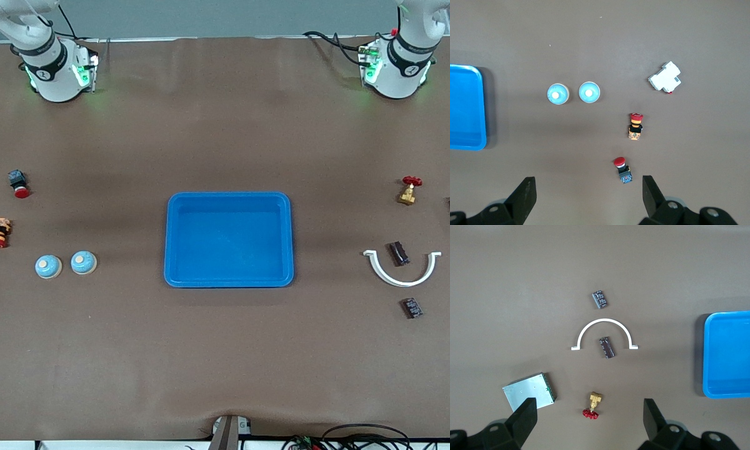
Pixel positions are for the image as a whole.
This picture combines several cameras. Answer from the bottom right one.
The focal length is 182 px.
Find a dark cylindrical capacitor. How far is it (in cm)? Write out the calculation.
Location: (606, 347)
Endpoints: (603, 337), (610, 357)
Span in pixels = √((610 - 603)² + (357 - 337)²) = 21 px
Physical span ≈ 6.2 cm
Depth = focal length · physical span / span in pixels = 182 · 6.2 / 21 = 53.7 cm
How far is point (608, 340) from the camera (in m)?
0.558
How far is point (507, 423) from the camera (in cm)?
11.5
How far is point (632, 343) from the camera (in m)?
0.561
